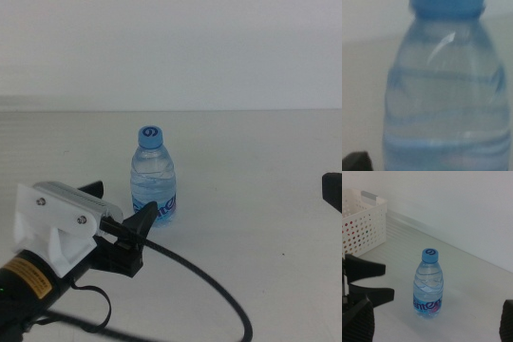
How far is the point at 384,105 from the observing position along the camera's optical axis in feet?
1.348

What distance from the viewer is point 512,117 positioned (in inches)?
15.26

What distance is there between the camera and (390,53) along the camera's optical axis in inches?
19.74

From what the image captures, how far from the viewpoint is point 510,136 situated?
0.363 metres

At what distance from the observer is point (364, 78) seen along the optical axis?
1.505 ft

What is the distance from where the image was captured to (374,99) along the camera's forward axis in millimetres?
425

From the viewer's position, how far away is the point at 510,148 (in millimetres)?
348

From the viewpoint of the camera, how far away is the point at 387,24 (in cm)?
48.2

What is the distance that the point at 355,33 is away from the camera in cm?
47.2

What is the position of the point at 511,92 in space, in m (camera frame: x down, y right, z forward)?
(0.007, 0.085, 0.425)
